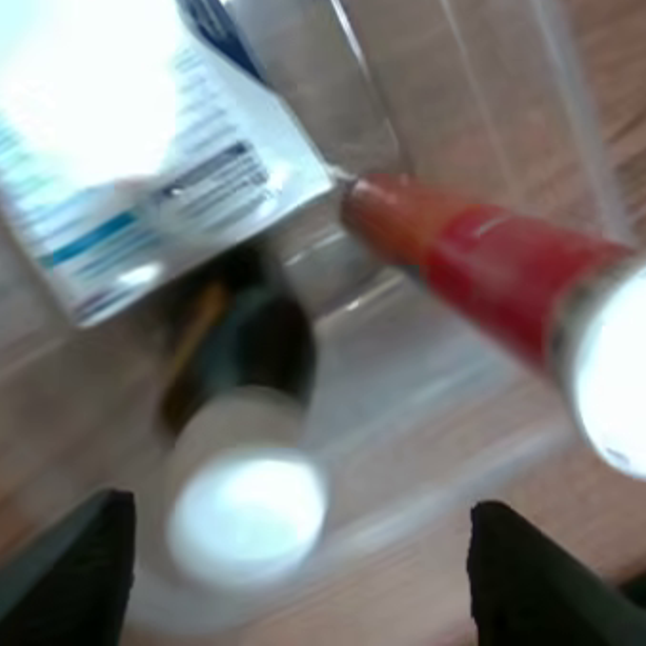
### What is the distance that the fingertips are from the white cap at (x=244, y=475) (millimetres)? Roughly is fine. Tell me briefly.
Approximately 17 millimeters.

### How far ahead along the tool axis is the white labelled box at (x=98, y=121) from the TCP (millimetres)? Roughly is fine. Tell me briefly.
90 millimeters forward.

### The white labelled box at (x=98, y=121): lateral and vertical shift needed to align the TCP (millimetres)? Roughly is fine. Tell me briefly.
50 millimeters left and 45 millimeters up in the tool frame.

